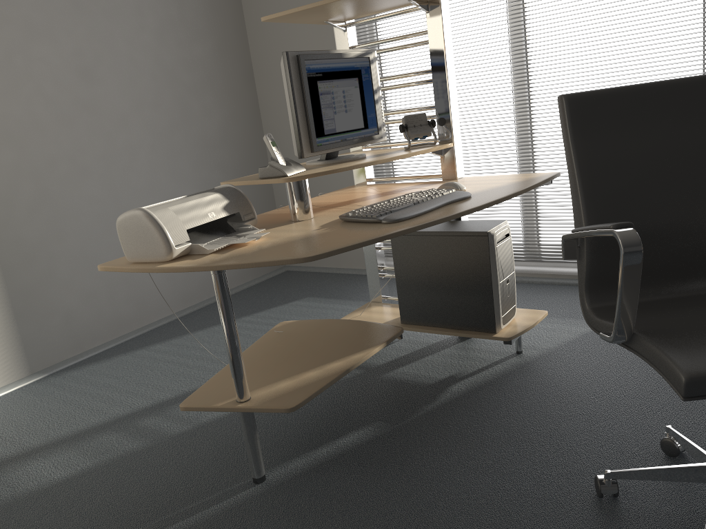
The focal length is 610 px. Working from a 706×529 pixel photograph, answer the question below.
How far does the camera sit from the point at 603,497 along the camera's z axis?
163 cm

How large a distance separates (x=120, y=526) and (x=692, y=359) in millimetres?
1577

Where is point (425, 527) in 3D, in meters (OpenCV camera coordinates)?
(0.19, 0.69, 1.61)

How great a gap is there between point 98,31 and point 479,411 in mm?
2759

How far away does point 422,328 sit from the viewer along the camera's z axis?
2.62 metres

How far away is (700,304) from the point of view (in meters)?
1.53

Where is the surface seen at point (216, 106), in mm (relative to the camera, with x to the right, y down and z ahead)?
(-884, -1022, 3947)

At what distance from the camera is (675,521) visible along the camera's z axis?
1504 millimetres

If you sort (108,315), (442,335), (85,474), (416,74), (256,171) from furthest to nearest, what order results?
(256,171) → (108,315) → (442,335) → (416,74) → (85,474)

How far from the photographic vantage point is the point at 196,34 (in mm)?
3802

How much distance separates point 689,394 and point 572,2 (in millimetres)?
2473

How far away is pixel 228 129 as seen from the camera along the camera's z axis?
404 centimetres

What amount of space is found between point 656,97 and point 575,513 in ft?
3.57

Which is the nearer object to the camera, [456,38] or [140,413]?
[140,413]

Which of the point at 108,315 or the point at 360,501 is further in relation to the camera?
the point at 108,315

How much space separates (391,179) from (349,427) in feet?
3.93

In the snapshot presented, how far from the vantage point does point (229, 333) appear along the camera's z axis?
5.83ft

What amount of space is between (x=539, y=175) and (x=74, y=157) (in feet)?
7.63

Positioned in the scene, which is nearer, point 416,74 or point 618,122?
point 618,122

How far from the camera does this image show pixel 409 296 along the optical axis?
264 cm

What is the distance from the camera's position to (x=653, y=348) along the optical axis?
1224 millimetres

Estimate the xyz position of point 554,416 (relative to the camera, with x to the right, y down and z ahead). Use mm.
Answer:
(677, 510, 2053)

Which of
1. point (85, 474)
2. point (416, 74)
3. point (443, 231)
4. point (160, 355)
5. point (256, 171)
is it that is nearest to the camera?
point (85, 474)
